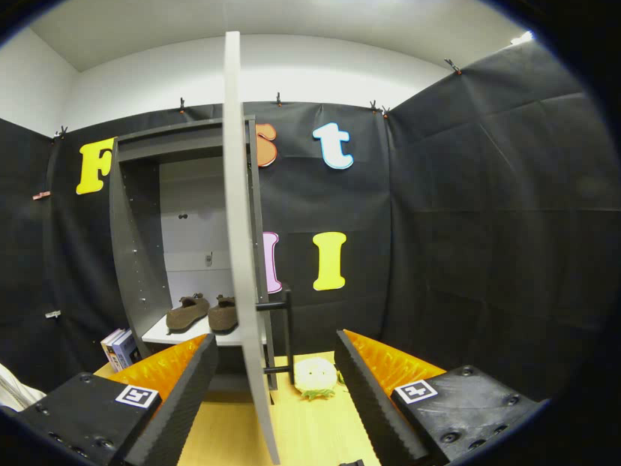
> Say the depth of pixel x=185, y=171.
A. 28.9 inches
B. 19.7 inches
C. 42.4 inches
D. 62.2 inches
A
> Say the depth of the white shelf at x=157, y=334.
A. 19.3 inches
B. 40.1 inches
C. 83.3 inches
A
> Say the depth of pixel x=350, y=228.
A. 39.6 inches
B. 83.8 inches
A
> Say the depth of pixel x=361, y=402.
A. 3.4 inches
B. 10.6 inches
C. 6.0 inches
A
